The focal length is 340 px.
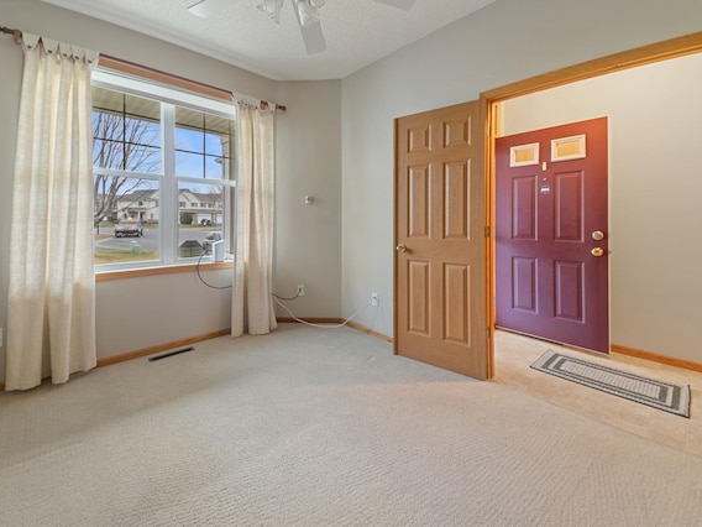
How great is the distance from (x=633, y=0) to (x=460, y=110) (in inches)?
40.6

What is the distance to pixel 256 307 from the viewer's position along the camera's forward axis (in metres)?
3.54

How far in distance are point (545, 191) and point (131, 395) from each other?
3831 mm

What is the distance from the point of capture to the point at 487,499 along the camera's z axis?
1.39m

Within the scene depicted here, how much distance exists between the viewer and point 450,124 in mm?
2606

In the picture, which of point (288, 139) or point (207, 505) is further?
point (288, 139)

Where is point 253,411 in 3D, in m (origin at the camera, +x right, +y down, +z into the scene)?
(-0.59, 0.90, 2.05)

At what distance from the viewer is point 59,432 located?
182 centimetres

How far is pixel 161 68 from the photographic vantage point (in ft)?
9.54

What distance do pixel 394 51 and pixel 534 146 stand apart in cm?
164

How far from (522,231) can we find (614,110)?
4.15 feet

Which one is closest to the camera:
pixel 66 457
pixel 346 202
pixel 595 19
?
pixel 66 457

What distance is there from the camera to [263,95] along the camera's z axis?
364 cm

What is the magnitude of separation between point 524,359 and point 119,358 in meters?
3.42

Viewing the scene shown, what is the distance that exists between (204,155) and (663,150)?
13.4 ft

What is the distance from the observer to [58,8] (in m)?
2.39

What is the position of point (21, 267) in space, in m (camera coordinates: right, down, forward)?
(-2.20, 0.03, 2.23)

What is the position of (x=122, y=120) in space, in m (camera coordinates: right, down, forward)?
(-1.97, -1.23, 2.89)

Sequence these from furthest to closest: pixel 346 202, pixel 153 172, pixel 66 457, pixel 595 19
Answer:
pixel 346 202 > pixel 153 172 > pixel 595 19 > pixel 66 457

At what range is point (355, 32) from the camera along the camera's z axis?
9.20 ft

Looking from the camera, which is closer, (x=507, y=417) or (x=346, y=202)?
(x=507, y=417)

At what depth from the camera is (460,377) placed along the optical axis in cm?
254

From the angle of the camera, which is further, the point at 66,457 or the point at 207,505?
the point at 66,457
